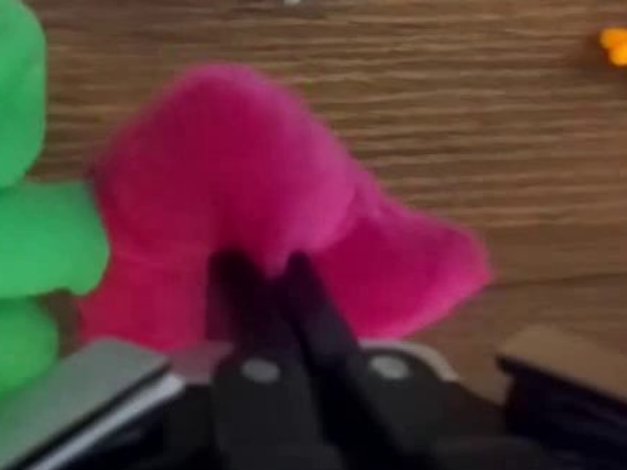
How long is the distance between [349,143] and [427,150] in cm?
1.9

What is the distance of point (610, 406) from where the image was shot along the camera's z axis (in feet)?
0.399

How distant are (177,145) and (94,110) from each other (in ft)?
0.226

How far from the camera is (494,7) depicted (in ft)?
0.807

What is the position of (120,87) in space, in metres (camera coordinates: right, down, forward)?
(-0.042, -0.032, 0.227)

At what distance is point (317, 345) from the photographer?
137 mm

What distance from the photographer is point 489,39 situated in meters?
0.248

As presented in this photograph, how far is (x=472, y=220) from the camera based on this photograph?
26.0cm

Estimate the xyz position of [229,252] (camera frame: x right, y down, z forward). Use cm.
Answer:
(-1.3, 0.3, 16.5)

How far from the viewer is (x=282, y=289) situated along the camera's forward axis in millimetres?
155

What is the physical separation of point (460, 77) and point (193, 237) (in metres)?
0.104

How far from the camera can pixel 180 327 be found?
171 millimetres

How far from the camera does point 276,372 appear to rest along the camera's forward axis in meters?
0.124

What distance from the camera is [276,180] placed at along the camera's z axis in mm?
162

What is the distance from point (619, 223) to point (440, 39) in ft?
0.212

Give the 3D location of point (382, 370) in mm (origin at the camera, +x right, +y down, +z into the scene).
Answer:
(8, 16, 130)

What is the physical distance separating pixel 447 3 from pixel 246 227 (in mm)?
102
